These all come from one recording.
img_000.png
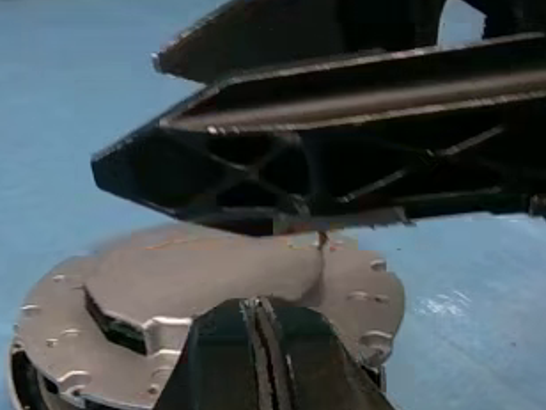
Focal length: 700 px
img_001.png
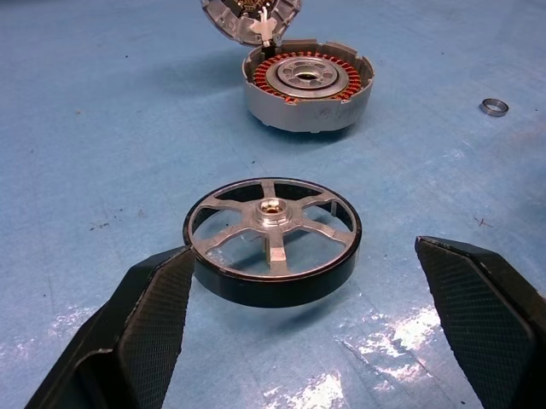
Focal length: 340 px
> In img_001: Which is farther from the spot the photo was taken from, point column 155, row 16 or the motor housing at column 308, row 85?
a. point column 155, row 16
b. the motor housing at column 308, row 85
a.
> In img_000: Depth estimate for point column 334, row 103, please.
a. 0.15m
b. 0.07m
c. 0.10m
c.
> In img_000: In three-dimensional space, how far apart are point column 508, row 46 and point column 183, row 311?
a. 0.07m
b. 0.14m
a.
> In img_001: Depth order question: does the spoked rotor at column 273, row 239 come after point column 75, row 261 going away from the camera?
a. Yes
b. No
b.
